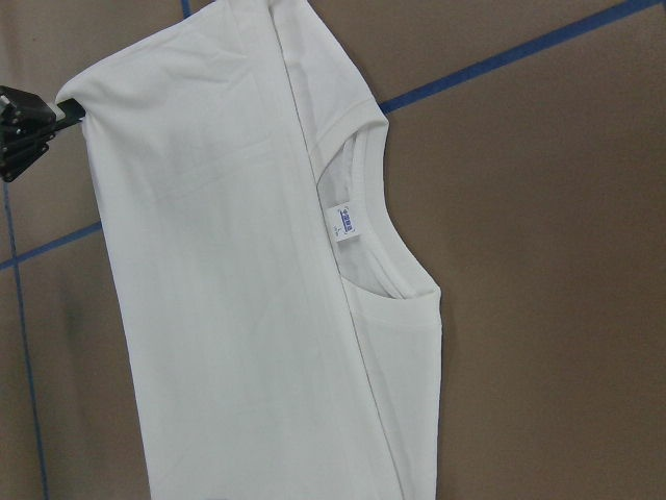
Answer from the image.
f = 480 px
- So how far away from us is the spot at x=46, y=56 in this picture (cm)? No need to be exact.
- Roughly 64 cm
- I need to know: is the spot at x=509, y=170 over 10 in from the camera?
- Yes
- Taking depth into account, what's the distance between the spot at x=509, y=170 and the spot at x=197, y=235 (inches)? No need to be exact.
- Roughly 12 in
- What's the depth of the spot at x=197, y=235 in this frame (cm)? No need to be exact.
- Roughly 49 cm
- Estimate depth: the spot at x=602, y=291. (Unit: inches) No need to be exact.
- Roughly 13 in
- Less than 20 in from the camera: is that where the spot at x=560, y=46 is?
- Yes
